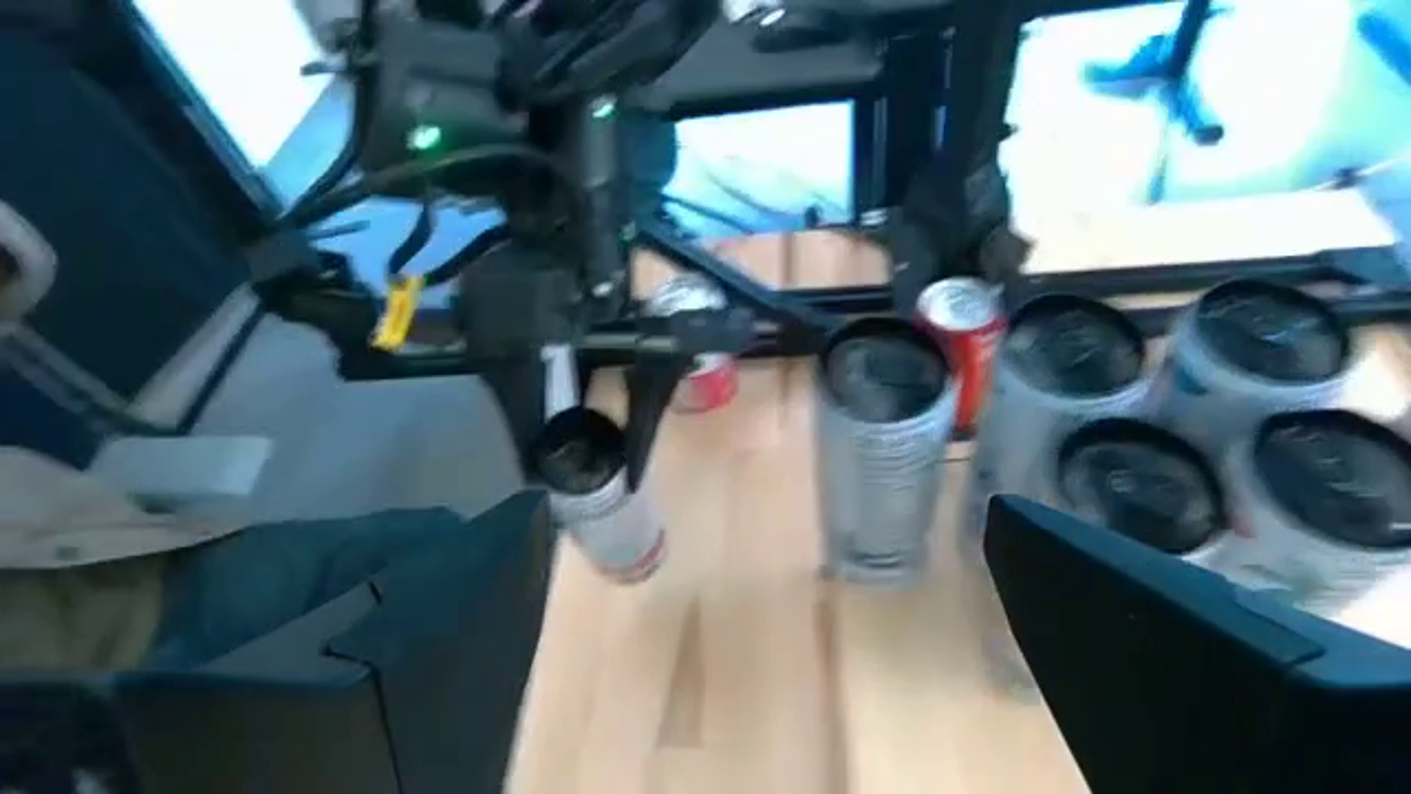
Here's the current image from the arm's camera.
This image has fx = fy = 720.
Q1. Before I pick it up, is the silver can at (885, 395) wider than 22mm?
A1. yes

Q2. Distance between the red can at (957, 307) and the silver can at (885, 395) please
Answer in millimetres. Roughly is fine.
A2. 294mm

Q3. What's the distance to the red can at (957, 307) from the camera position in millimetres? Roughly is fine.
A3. 535mm

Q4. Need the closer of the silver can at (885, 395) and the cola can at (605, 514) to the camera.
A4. the silver can

